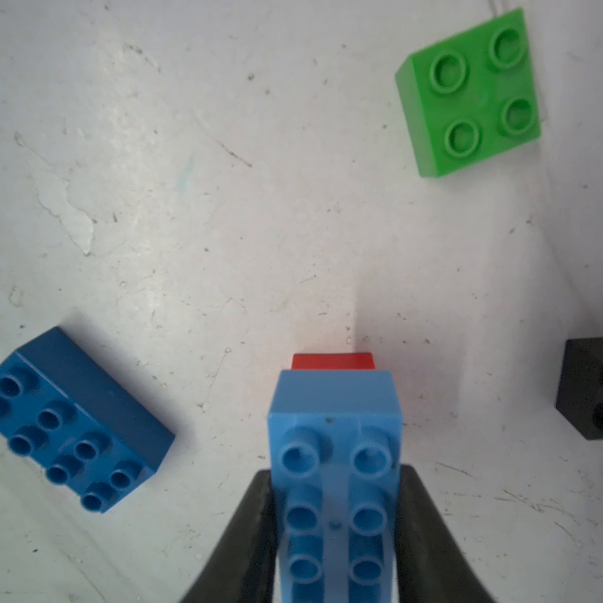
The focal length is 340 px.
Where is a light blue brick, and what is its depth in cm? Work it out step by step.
Pixel: (334, 423)
Endpoints: (273, 486), (398, 486)
Size in pixels = 398 - 273 = 125 px
Actual size: about 2.7 cm
Depth = focal length * actual size / size in pixels = 340 * 2.7 / 125 = 7.3 cm
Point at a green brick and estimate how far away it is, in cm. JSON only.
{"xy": [465, 82], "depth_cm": 9.2}
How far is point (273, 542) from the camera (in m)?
0.073
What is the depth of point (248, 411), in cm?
14.4
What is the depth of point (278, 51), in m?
0.105
